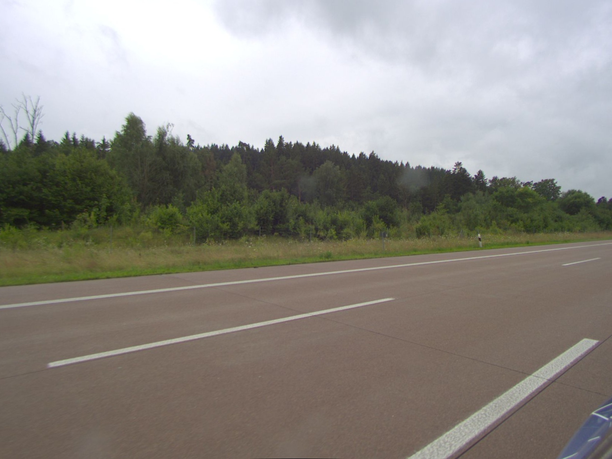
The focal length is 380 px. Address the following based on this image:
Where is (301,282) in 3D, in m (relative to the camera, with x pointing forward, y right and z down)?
(9.84, -0.11, 1.33)

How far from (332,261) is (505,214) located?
249 ft

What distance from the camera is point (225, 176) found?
51.4 m

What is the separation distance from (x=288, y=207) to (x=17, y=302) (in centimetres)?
3155

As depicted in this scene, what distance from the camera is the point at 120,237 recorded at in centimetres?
2856

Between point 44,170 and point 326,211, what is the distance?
1009 inches

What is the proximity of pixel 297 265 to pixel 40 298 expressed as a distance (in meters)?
8.36

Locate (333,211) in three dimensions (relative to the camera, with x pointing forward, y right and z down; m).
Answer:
(48.88, 3.53, -2.26)

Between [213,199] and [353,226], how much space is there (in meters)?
15.4

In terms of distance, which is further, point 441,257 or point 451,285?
point 441,257

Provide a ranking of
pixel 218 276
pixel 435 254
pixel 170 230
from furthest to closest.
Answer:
pixel 170 230 → pixel 435 254 → pixel 218 276

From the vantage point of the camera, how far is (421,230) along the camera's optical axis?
155 ft

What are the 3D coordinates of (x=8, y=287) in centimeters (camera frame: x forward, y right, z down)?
(866, -688, 129)

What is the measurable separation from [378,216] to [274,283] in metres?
38.2

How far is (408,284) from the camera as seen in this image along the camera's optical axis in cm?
987

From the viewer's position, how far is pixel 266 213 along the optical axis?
36.7m

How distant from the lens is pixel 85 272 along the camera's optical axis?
11.8m

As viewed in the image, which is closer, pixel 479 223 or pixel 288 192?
pixel 288 192

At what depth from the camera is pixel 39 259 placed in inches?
571

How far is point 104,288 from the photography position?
8.60m

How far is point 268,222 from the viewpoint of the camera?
36428mm

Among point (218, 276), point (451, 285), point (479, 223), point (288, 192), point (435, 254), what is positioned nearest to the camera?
point (451, 285)
